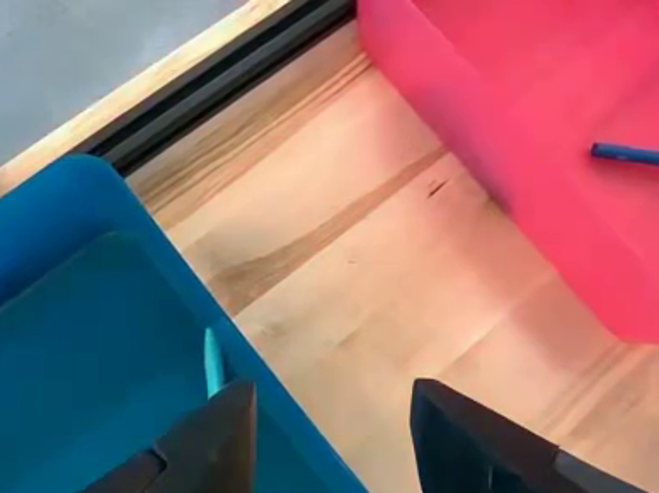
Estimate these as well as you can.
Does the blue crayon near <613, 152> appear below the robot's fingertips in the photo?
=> no
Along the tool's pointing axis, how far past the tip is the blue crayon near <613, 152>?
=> 22.0 centimetres
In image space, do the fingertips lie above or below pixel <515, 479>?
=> above
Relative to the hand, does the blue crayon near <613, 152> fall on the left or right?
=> right
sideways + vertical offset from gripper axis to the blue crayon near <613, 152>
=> right: 16.7 centimetres, up: 3.5 centimetres
